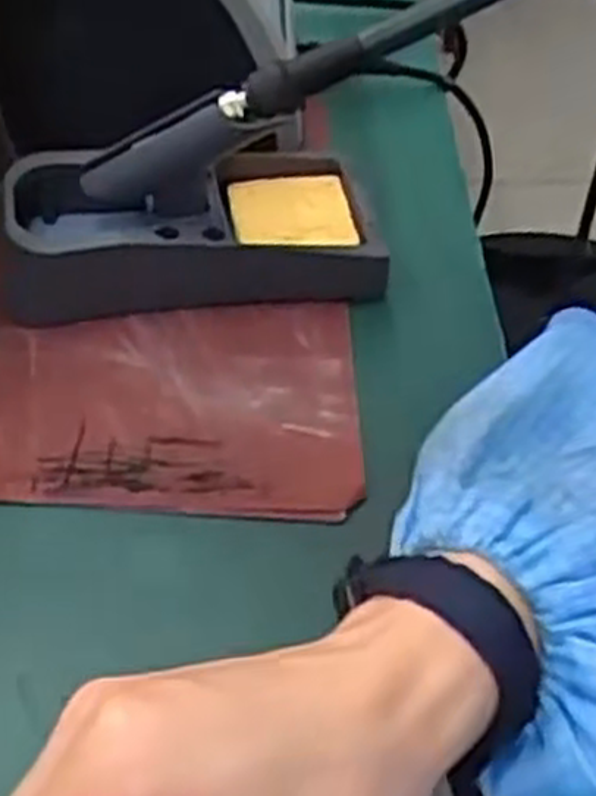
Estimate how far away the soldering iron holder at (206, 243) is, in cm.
50.0
